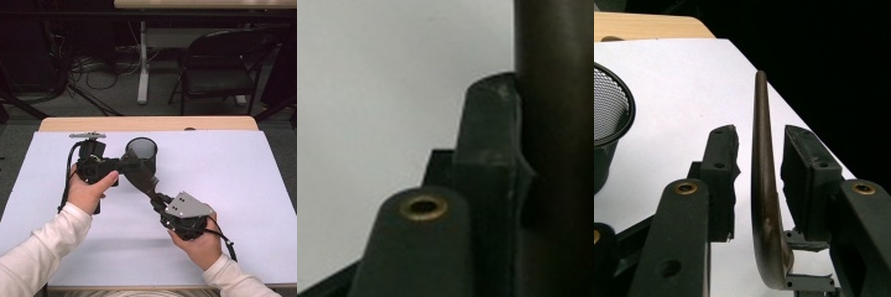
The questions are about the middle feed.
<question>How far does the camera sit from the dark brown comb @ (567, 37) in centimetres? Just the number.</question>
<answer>9.3</answer>
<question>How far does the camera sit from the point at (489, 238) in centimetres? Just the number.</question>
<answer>7.7</answer>
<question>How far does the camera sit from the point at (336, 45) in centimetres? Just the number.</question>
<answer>29.7</answer>
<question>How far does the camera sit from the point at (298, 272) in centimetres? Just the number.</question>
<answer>21.0</answer>
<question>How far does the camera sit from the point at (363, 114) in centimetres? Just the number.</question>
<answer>26.6</answer>
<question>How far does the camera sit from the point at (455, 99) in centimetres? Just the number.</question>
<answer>28.1</answer>
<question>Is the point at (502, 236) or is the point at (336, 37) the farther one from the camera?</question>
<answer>point at (336, 37)</answer>
